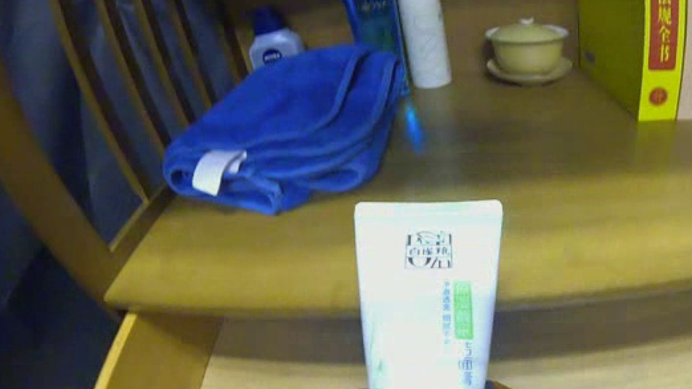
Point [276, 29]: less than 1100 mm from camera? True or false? true
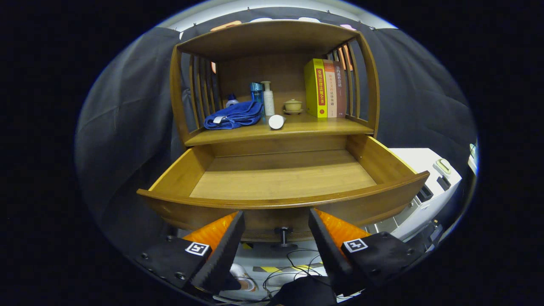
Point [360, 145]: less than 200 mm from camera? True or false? false
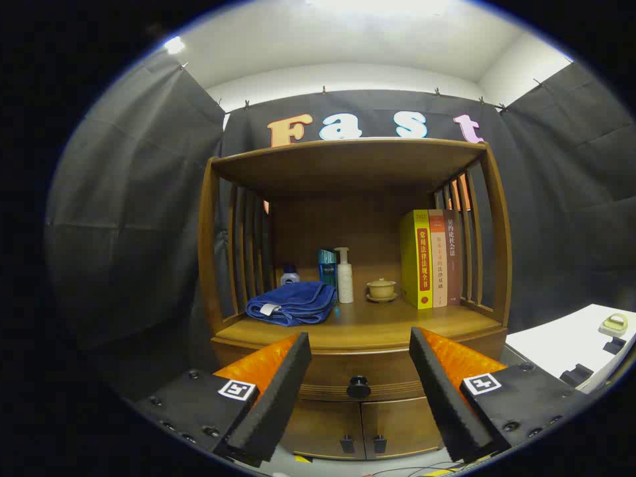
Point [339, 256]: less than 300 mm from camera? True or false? false
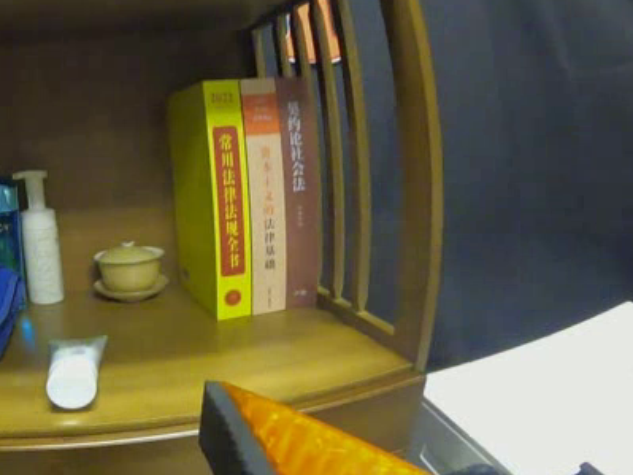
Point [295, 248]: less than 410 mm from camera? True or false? false
